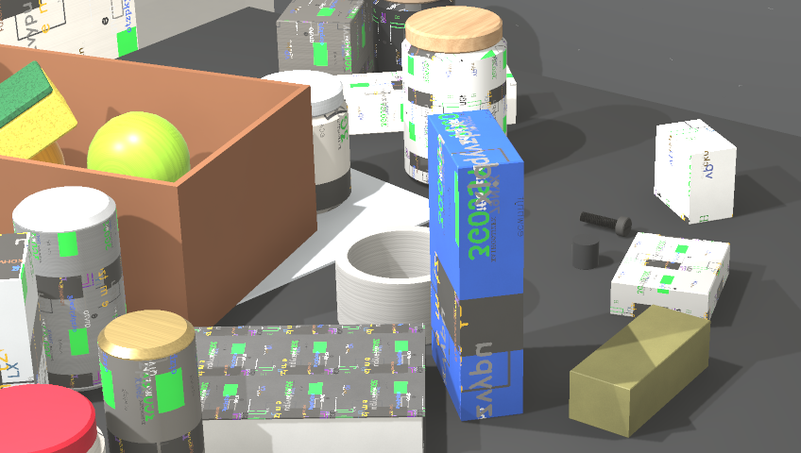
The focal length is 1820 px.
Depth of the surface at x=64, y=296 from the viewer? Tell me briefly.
1164 mm.
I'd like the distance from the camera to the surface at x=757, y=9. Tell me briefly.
About 1610 mm.
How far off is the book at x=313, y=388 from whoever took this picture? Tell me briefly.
1132 mm.
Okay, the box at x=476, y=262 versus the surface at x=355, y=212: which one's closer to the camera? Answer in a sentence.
The box at x=476, y=262 is nearer the lens.
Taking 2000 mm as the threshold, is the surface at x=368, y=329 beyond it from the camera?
No.
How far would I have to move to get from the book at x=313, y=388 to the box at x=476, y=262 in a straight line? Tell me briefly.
Just about 130 mm.
